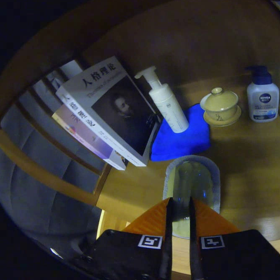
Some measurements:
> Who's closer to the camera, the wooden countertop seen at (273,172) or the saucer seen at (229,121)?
The wooden countertop
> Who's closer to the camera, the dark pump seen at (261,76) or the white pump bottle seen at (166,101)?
The dark pump
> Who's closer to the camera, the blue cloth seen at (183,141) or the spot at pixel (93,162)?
The blue cloth seen at (183,141)
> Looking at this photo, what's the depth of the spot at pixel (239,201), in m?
0.145 m
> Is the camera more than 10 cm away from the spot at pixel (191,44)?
Yes
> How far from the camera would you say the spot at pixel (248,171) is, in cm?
16.5 cm
